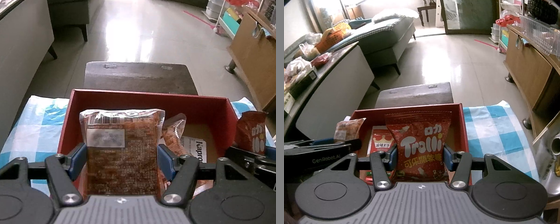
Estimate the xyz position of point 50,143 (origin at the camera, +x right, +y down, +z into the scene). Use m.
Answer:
(-0.145, 0.054, 0.261)

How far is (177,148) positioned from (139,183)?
11.3cm

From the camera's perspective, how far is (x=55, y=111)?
305mm

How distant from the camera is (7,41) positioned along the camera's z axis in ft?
1.121

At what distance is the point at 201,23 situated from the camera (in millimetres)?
1200

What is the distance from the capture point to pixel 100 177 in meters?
0.139

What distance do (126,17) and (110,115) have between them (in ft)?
3.795

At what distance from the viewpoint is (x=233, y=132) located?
270 millimetres

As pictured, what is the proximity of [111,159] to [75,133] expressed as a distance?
0.128 metres

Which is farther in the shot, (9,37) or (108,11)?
(108,11)

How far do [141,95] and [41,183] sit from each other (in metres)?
0.209

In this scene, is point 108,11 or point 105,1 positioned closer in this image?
point 108,11

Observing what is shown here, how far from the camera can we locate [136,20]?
1.076m

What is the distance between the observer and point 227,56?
37.92 inches

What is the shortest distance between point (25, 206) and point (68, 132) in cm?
18.1

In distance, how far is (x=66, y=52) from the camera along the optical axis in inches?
30.78

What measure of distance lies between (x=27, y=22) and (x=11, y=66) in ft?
0.526

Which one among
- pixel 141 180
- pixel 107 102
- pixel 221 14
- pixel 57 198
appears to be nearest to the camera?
pixel 57 198

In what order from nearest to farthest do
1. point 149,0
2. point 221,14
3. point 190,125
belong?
point 190,125 < point 221,14 < point 149,0

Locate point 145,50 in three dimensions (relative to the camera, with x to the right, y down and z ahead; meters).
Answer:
(0.040, -0.320, 0.867)

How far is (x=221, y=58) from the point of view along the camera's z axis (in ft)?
3.065

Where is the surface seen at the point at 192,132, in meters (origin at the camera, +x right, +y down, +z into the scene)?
(0.105, 0.040, 0.319)

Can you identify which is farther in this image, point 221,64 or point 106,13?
point 106,13
